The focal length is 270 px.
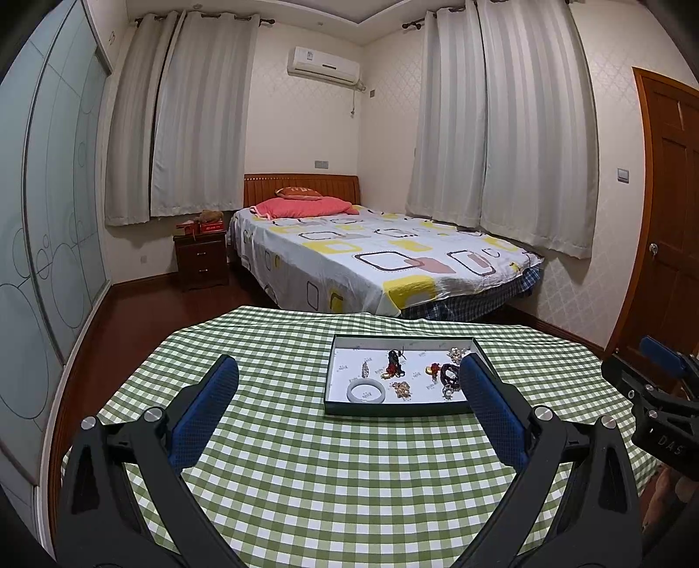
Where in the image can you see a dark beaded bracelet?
(449,375)

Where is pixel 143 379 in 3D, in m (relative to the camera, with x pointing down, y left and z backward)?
(0.201, 0.430, -0.410)

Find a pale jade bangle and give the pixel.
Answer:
(366, 391)

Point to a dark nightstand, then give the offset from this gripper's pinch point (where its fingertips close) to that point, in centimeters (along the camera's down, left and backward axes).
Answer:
(202, 262), offset (-20.3, 124.1, -189.1)

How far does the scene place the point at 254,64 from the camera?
1.94m

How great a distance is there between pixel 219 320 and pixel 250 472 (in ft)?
1.69

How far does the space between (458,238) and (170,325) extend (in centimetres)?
199.3

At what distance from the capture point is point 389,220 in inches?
87.69

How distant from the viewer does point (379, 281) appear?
0.82 meters

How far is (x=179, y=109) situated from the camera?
1645mm

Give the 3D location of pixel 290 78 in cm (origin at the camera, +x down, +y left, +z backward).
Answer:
(-217.6, 63.5, -221.9)

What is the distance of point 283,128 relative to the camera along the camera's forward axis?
2425 mm

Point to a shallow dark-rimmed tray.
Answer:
[392,410]

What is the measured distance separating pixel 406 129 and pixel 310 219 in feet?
4.52

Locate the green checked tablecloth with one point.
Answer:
(306, 458)

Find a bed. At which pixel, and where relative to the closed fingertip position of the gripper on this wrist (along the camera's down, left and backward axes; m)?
[375, 257], offset (-0.132, -0.101, -0.926)

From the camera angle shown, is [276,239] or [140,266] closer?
[276,239]

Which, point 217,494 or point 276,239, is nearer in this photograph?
point 217,494

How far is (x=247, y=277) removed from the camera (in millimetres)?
2374

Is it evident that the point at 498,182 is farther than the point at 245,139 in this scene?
No

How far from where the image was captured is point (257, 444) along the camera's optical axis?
1.098ft

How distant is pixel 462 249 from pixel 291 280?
90.9 cm

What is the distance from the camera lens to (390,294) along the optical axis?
78.5 centimetres
